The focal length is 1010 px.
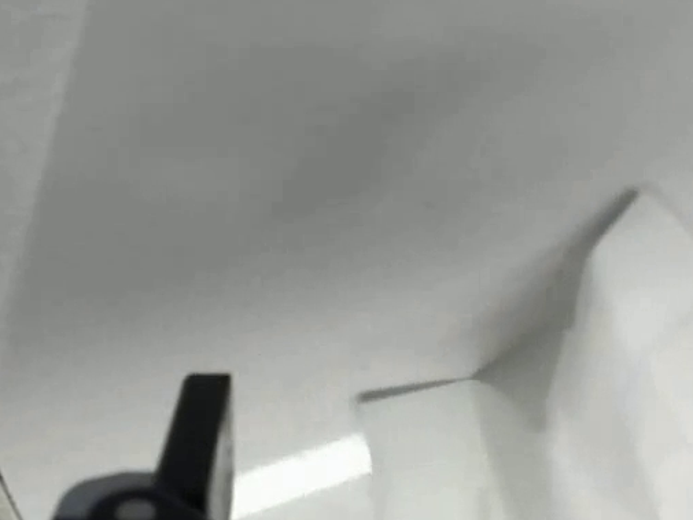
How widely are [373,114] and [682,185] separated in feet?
0.220

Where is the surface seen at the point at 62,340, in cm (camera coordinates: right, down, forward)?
(-6.3, 1.8, 21.9)

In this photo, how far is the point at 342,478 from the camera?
226mm

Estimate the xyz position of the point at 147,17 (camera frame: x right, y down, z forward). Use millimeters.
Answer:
(-41, -50, 208)

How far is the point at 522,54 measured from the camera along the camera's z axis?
0.211 m

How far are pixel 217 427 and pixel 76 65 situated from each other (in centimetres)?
10.4

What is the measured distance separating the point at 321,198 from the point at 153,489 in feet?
0.351

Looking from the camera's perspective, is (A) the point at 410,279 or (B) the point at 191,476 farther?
(A) the point at 410,279

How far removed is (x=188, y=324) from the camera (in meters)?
0.219

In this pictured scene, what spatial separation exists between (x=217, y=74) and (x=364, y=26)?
0.105ft

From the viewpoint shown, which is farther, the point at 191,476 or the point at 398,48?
the point at 398,48

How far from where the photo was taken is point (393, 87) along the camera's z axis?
212 mm

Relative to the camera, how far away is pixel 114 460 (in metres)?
0.224

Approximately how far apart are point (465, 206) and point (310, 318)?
0.135 ft

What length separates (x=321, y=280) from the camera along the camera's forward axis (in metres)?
0.218

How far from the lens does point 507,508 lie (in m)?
0.228

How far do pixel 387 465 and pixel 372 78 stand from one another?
85 mm

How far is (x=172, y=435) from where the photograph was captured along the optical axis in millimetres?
134

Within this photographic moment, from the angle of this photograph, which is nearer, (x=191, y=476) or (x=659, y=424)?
(x=191, y=476)

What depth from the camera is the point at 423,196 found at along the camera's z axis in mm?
216

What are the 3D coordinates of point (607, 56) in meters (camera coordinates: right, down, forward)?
(0.054, -0.042, 0.212)
